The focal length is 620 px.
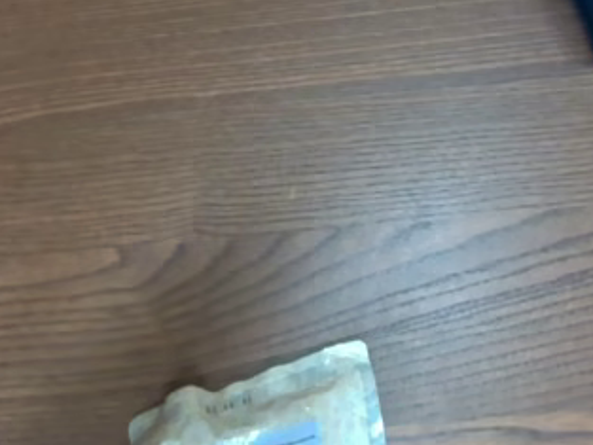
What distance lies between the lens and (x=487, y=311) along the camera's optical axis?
0.36 metres

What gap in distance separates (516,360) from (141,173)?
250 mm

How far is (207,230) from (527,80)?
21.8 cm

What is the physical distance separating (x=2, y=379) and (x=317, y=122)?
24.0 centimetres

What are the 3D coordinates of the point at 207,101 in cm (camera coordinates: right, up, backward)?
(-5.4, 7.4, -38.4)

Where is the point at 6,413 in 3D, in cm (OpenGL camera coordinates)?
(-16.8, -11.1, -35.6)

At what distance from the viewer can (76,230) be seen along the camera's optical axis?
373 mm

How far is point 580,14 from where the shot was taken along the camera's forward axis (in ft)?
1.27

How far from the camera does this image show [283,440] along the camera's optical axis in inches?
12.90

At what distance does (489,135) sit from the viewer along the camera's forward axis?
1.232 feet

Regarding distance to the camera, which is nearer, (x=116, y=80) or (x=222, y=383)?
(x=222, y=383)

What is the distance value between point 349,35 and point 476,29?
0.262ft

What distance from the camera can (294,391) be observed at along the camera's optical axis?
34.9cm

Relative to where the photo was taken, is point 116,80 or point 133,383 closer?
point 133,383

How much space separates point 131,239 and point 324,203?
0.12m

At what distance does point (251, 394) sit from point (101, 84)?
0.689ft

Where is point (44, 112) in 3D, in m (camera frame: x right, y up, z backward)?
(-0.154, 0.067, -0.386)

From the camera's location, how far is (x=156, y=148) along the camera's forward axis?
1.246 ft

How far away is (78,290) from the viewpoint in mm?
366

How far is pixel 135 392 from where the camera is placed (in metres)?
0.36

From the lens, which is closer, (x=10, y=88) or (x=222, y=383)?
(x=222, y=383)
